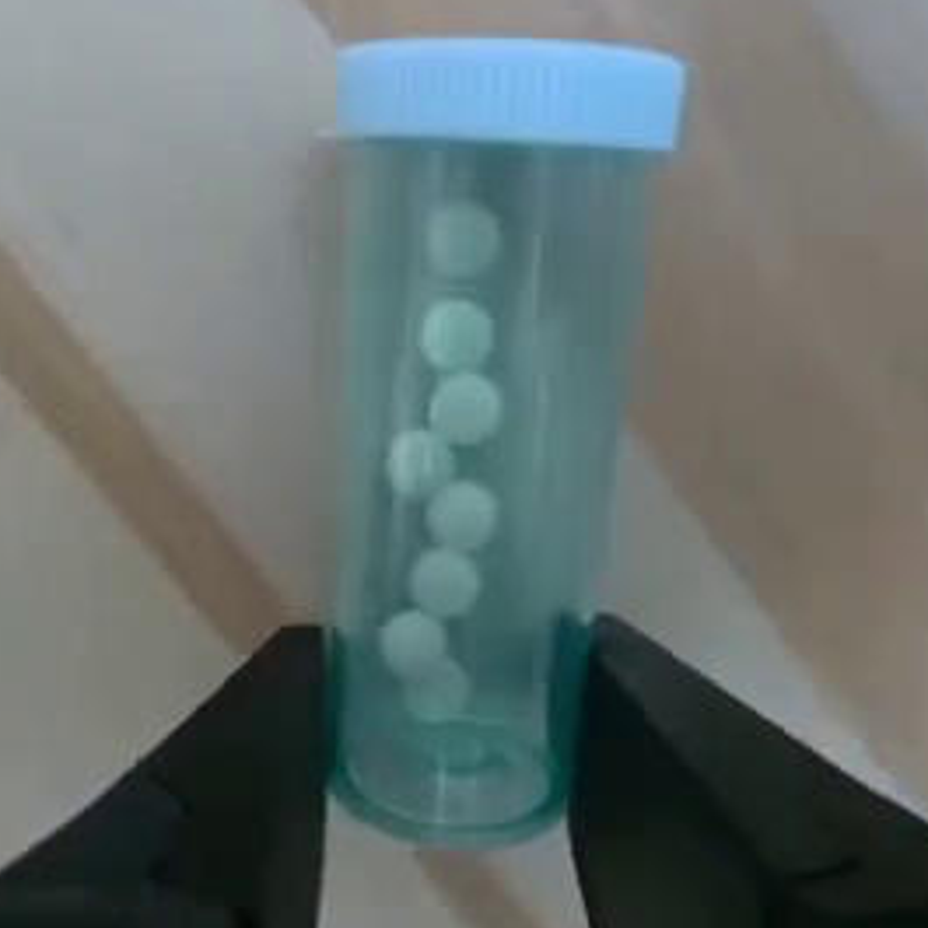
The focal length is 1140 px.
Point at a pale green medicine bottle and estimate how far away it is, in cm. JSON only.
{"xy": [506, 134], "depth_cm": 8.0}
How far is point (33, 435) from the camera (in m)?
0.11
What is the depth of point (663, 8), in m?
0.10
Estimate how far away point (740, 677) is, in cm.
11.4
